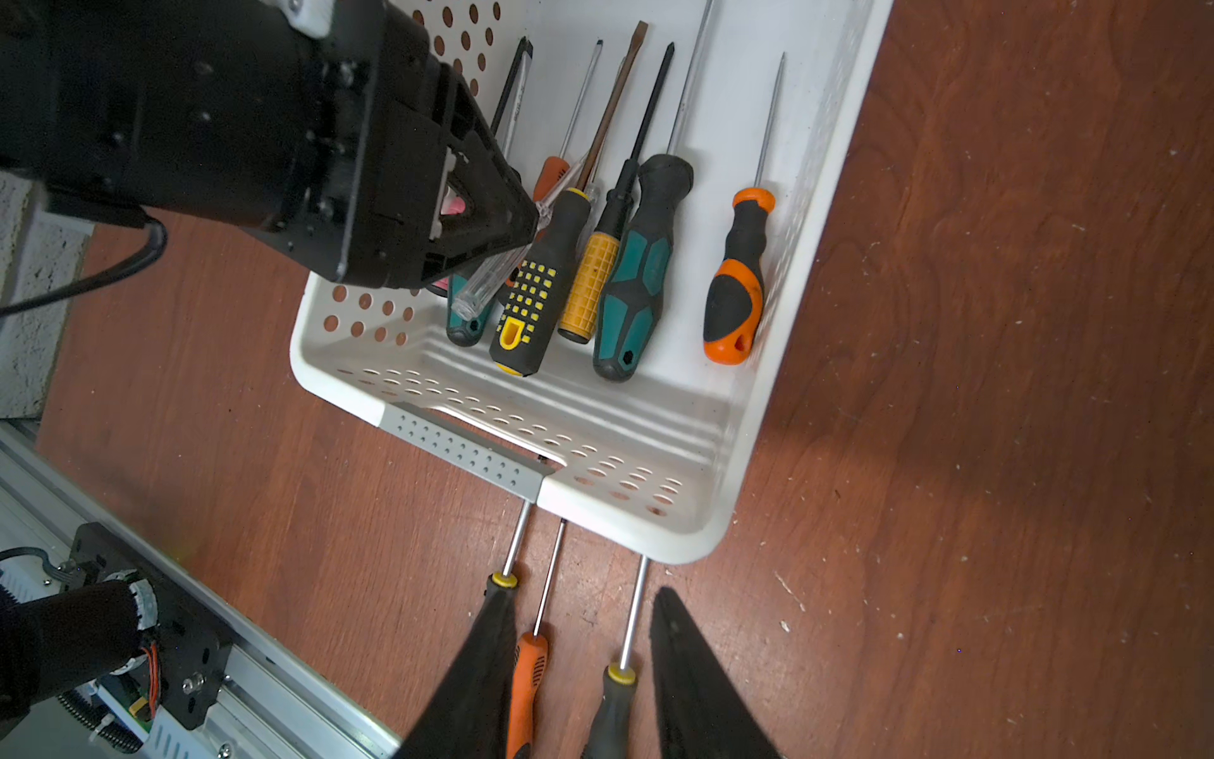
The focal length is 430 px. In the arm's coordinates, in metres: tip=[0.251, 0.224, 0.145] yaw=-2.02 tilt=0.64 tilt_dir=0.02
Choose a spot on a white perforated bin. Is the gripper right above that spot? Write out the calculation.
White perforated bin: at (651, 441)
Going straight down, the gripper lands at: (630, 543)
Error right in the image ≈ -0.005 m, ignoring height (the point only appears right of the landing spot because of the viewpoint)
Error up in the image ≈ 0.029 m
Image right, in the arm's axes = (cos(yaw), sin(yaw)) = (cos(-2.02), sin(-2.02)) = (-0.434, -0.901)
Image up, in the arm's axes = (-sin(yaw), cos(yaw)) = (0.901, -0.434)
Move = error right * image right + error up * image up = -0.005 * (-0.434, -0.901) + 0.029 * (0.901, -0.434) = (0.028, -0.008) m
Goal = tip + move = (0.251, 0.224) + (0.028, -0.008) = (0.279, 0.216) m
Distance to move = sqrt(0.028^2 + (-0.008)^2) = 0.029 m
Lined up (within 0.02 m)? 0.029 >= 0.02, so no
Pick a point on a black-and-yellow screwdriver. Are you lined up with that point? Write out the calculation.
Black-and-yellow screwdriver: at (541, 283)
Going straight down, the gripper lands at: (630, 543)
Error right in the image ≈ -0.053 m
Error up in the image ≈ 0.102 m
Image right, in the arm's axes = (cos(yaw), sin(yaw)) = (cos(-2.02), sin(-2.02)) = (-0.434, -0.901)
Image up, in the arm's axes = (-sin(yaw), cos(yaw)) = (0.901, -0.434)
Move = error right * image right + error up * image up = -0.053 * (-0.434, -0.901) + 0.102 * (0.901, -0.434) = (0.115, 0.003) m
Goal = tip + move = (0.251, 0.224) + (0.115, 0.003) = (0.366, 0.227) m
Distance to move = sqrt(0.115^2 + 0.003^2) = 0.115 m
Lined up (within 0.02 m)? 0.115 >= 0.02, so no
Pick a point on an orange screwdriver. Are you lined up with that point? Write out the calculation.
Orange screwdriver: at (533, 644)
Going straight down, the gripper lands at: (630, 543)
Error right in the image ≈ -0.069 m
Error up in the image ≈ -0.073 m
Image right, in the arm's axes = (cos(yaw), sin(yaw)) = (cos(-2.02), sin(-2.02)) = (-0.434, -0.901)
Image up, in the arm's axes = (-sin(yaw), cos(yaw)) = (0.901, -0.434)
Move = error right * image right + error up * image up = -0.069 * (-0.434, -0.901) + (-0.073) * (0.901, -0.434) = (-0.036, 0.094) m
Goal = tip + move = (0.251, 0.224) + (-0.036, 0.094) = (0.215, 0.318) m
Distance to move = sqrt((-0.036)^2 + 0.094^2) = 0.101 m
Lined up (within 0.02 m)? 0.101 >= 0.02, so no
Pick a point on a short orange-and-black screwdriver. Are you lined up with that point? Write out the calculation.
Short orange-and-black screwdriver: at (735, 291)
Going straight down, the gripper lands at: (630, 543)
Error right in the image ≈ 0.039 m
Error up in the image ≈ 0.094 m
Image right, in the arm's axes = (cos(yaw), sin(yaw)) = (cos(-2.02), sin(-2.02)) = (-0.434, -0.901)
Image up, in the arm's axes = (-sin(yaw), cos(yaw)) = (0.901, -0.434)
Move = error right * image right + error up * image up = 0.039 * (-0.434, -0.901) + 0.094 * (0.901, -0.434) = (0.068, -0.076) m
Goal = tip + move = (0.251, 0.224) + (0.068, -0.076) = (0.319, 0.148) m
Distance to move = sqrt(0.068^2 + (-0.076)^2) = 0.102 m
Lined up (within 0.02 m)? 0.102 >= 0.02, so no
